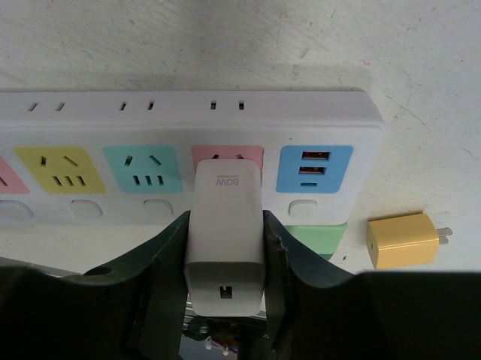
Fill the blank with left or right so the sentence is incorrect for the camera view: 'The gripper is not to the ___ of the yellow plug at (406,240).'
left
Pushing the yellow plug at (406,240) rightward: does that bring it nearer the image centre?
no
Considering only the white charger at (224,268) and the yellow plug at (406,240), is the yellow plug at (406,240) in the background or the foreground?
the background
